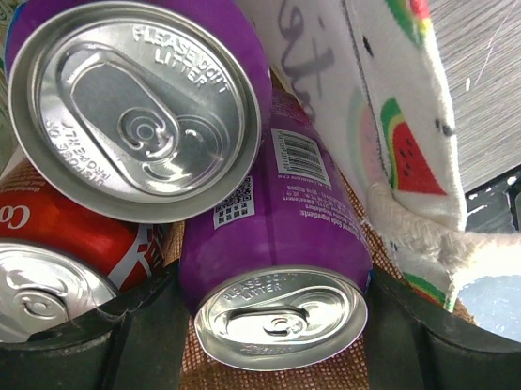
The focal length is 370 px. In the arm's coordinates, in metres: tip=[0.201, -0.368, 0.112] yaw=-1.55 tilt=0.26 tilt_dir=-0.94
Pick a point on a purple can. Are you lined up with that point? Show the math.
Purple can: at (287, 225)
Where the gripper would land: (273, 268)
Gap right in the image ≈ 0.000 m
Gap up in the image ≈ 0.044 m
Image right, in the arm's axes = (cos(yaw), sin(yaw)) = (cos(-1.55), sin(-1.55)) = (0.021, -1.000)
Image up, in the arm's axes = (-sin(yaw), cos(yaw)) = (1.000, 0.021)
Move = gap right × image right + gap up × image up = 0.000 × (0.021, -1.000) + 0.044 × (1.000, 0.021) = (0.044, 0.001) m
Goal = tip + move = (0.201, -0.368) + (0.044, 0.001) = (0.245, -0.367) m
Distance to move = √(0.044² + 0.001²) = 0.044 m
Lined up (within 0.02 m)? 0.044 ≥ 0.02, so no
